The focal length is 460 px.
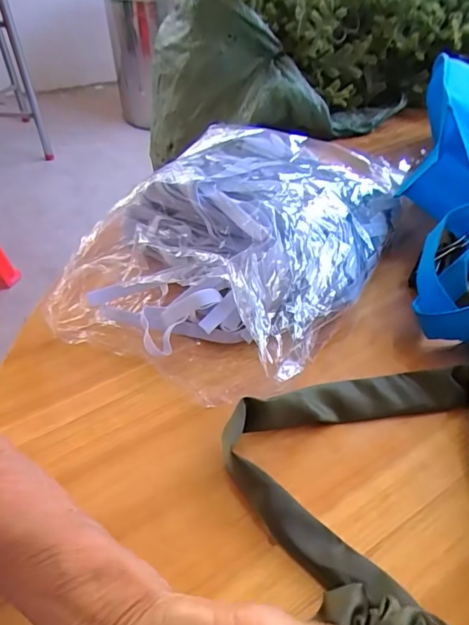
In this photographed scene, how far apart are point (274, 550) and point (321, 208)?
0.887 ft

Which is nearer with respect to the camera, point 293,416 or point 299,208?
point 293,416

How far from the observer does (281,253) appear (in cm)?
34.7

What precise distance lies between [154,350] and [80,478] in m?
0.11

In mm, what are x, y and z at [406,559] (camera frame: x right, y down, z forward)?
(103, 148, 275)

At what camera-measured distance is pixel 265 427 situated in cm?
32.6

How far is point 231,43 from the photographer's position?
26.69 inches

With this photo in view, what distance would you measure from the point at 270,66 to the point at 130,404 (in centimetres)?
52.9

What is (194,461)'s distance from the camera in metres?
0.31

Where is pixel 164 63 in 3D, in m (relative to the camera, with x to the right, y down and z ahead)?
(-0.113, -0.401, 0.738)

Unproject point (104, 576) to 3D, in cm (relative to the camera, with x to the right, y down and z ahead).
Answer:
(-5.8, 11.8, 20.4)

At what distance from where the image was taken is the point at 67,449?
0.32 meters

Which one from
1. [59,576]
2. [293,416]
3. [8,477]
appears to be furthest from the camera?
[293,416]

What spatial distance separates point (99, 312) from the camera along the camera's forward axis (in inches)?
15.95

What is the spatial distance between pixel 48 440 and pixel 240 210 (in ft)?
0.75

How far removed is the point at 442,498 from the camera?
0.982 feet

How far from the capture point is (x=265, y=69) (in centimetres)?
64.9

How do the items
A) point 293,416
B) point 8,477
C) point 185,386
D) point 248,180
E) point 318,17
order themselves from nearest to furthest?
point 8,477, point 293,416, point 185,386, point 248,180, point 318,17

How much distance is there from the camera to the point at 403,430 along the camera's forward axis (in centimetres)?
33.1

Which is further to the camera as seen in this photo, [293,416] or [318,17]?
[318,17]

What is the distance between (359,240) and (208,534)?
262mm

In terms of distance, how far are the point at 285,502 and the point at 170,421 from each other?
0.335 ft

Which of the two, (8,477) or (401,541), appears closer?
(8,477)
